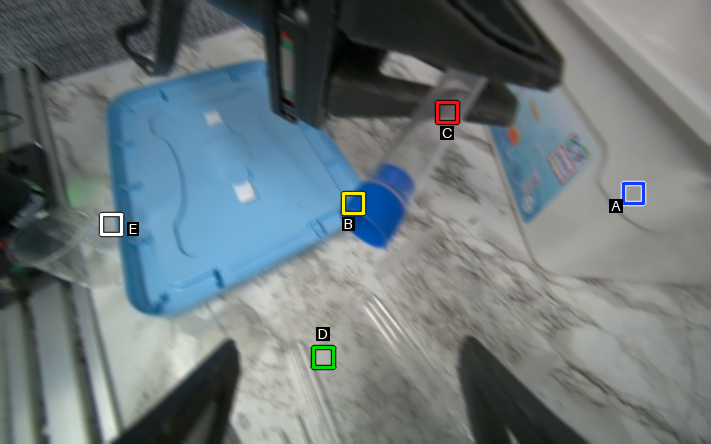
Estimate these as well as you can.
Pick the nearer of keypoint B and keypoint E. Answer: keypoint B
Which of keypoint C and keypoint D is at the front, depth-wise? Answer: keypoint C
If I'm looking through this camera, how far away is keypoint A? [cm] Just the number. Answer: 16.4
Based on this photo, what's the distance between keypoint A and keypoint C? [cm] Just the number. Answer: 17.8
